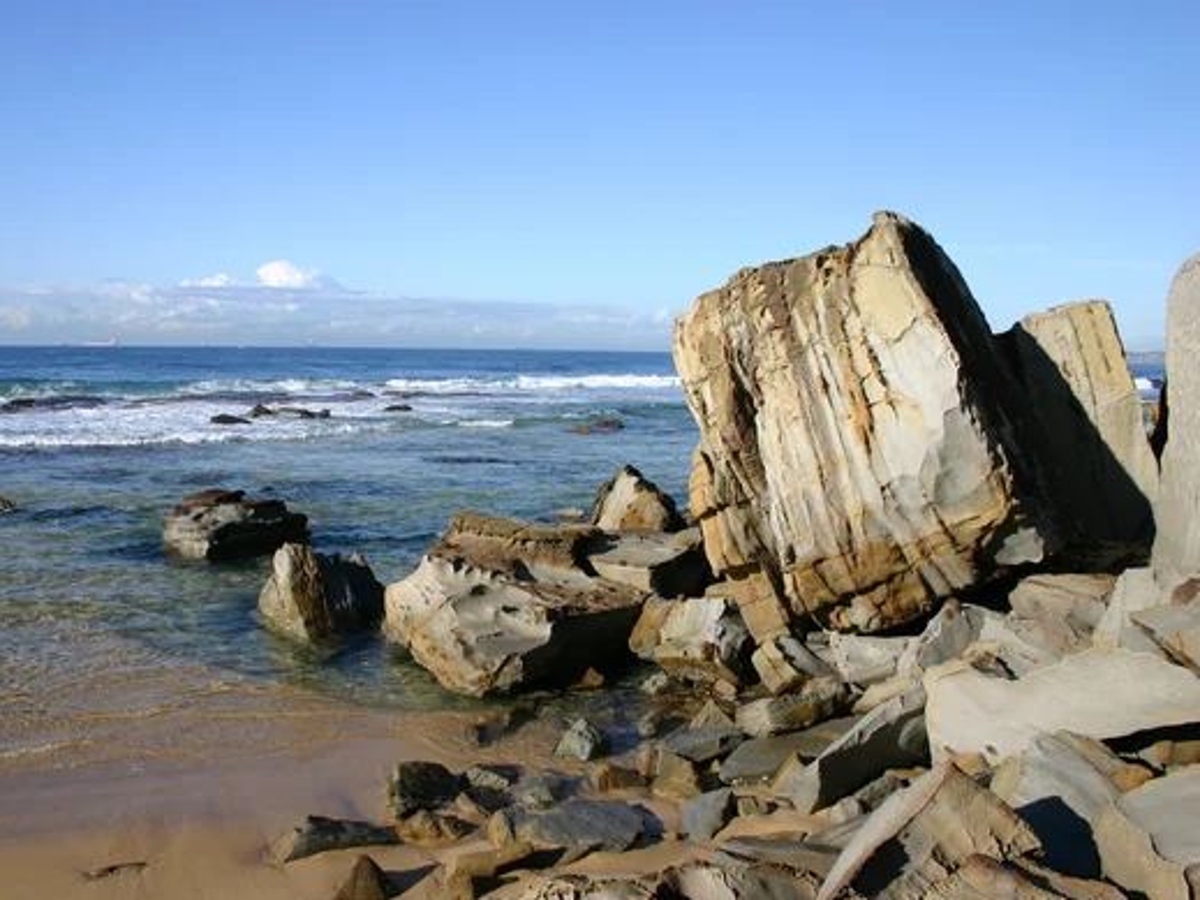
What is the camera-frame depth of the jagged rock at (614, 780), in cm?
732.4
